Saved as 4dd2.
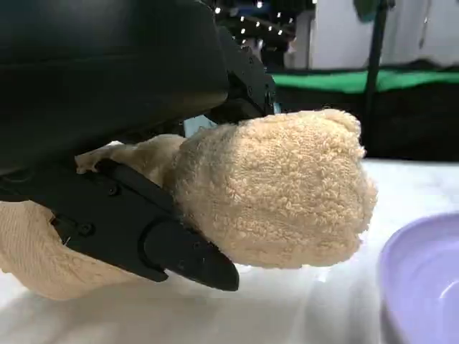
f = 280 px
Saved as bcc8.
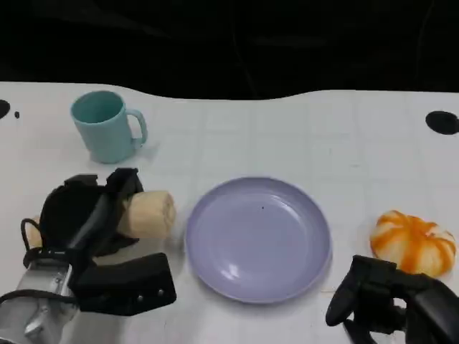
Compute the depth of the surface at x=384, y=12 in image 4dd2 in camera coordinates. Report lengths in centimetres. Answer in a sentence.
By my estimate, the surface at x=384, y=12 in image 4dd2 is 63.8 cm from the camera.

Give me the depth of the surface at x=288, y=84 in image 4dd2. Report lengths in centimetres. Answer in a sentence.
From where the picture was taken, the surface at x=288, y=84 in image 4dd2 is about 82.5 cm away.

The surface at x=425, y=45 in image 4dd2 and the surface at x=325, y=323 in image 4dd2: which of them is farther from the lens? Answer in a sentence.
Given the surface at x=425, y=45 in image 4dd2 and the surface at x=325, y=323 in image 4dd2, the farther one from the lens is the surface at x=425, y=45 in image 4dd2.

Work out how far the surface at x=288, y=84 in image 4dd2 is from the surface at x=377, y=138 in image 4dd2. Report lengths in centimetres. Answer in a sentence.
As the crow flies, the surface at x=288, y=84 in image 4dd2 to the surface at x=377, y=138 in image 4dd2 is 29.0 cm.

